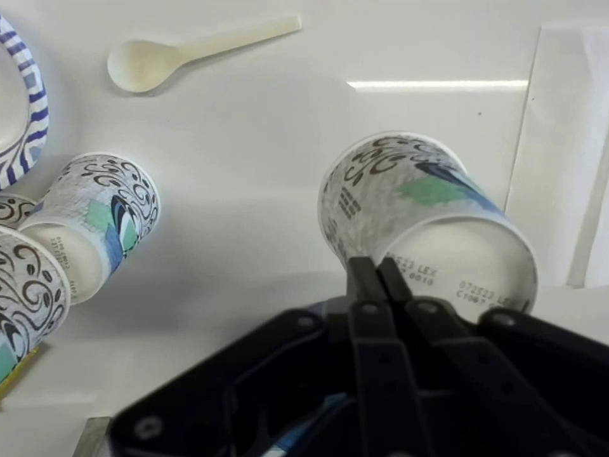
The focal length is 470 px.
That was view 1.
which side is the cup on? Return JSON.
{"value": "left"}
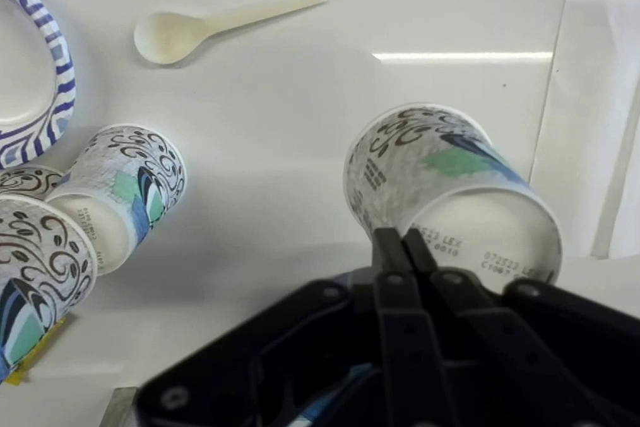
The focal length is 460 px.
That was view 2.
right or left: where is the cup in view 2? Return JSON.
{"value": "left"}
